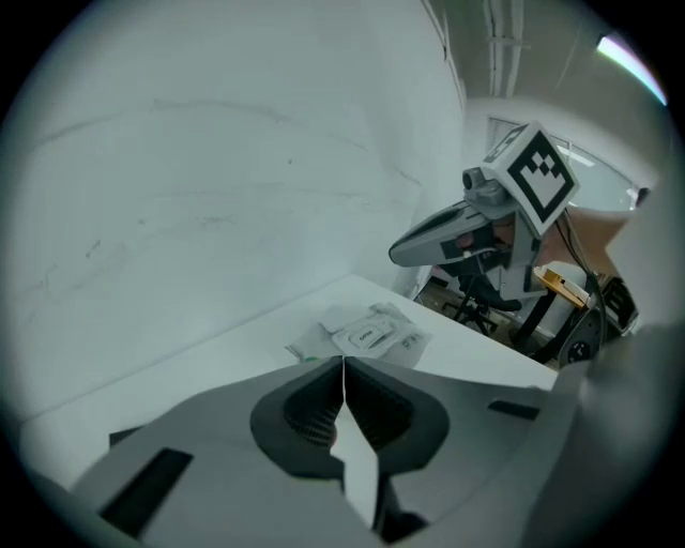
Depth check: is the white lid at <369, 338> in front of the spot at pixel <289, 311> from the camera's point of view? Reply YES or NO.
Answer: YES.
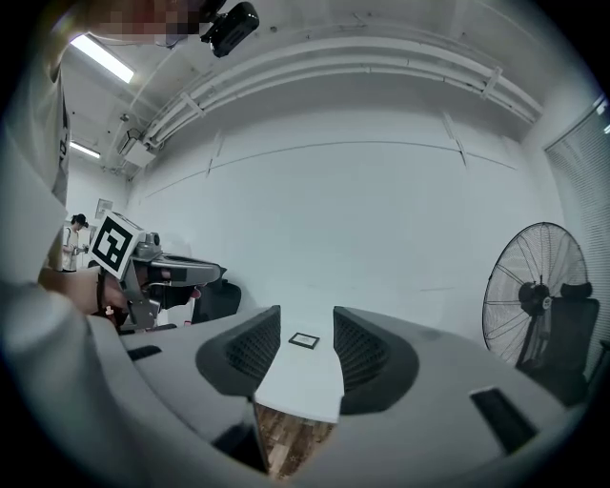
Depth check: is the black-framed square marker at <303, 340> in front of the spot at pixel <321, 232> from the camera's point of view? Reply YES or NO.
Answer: YES.
